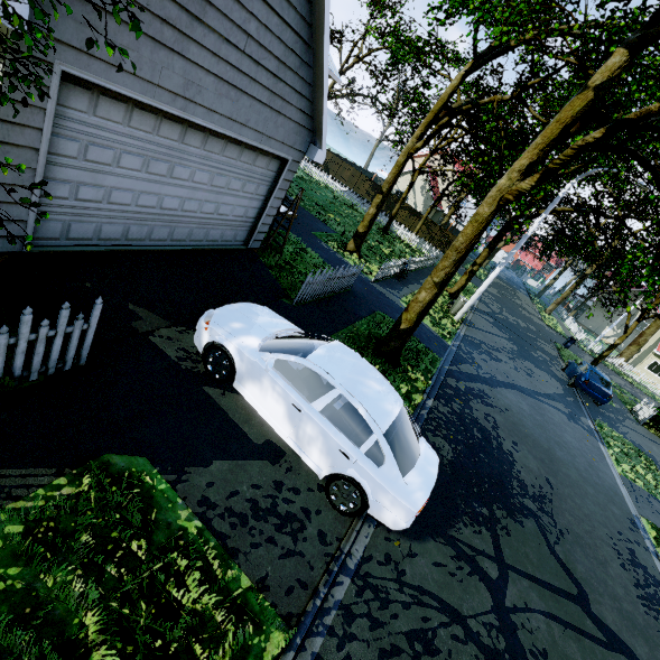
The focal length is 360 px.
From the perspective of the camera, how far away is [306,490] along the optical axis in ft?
17.1

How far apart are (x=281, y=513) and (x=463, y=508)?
12.8ft

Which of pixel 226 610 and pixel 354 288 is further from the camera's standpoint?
pixel 354 288

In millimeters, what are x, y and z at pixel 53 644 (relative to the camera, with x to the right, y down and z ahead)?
(-2149, 2441, 2792)

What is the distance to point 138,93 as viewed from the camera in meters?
4.86

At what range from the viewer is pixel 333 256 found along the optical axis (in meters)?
15.0

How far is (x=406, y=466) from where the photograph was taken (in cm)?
519

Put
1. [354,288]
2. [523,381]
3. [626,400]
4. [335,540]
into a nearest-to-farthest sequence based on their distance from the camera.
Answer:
1. [335,540]
2. [354,288]
3. [523,381]
4. [626,400]

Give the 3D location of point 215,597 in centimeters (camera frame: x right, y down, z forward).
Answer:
(-115, 269, 363)

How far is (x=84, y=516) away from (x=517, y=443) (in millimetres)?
10469

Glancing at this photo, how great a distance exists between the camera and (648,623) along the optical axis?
7031 millimetres

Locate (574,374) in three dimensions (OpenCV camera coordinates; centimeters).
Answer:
(1346, 246, 1998)

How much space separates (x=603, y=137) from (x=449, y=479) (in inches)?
270

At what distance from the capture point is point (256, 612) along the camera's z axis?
3.74m

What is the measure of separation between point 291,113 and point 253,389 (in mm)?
5874

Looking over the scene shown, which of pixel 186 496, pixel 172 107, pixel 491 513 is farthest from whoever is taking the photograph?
pixel 491 513

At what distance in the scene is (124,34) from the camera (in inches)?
170

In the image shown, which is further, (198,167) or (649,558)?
(649,558)

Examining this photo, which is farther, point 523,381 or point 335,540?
point 523,381

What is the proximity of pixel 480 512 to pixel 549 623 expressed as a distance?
1756 millimetres

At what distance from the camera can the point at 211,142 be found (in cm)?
653

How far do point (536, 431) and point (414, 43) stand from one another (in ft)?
55.2

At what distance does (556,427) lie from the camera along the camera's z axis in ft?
43.5
